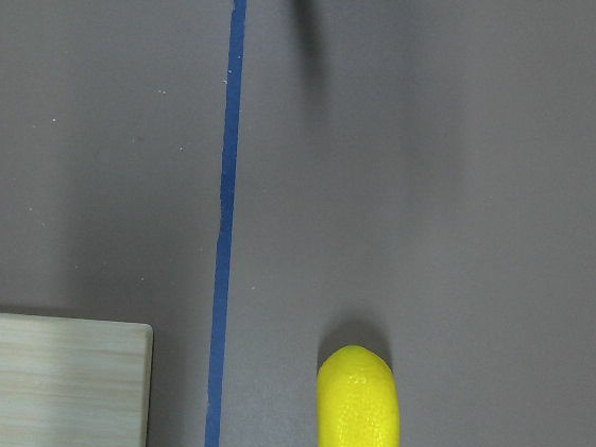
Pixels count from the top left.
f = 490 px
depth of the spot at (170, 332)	347 millimeters
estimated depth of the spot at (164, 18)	347 millimeters
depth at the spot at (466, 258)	348 millimeters
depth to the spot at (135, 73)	347 millimeters
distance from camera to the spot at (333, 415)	309 millimeters
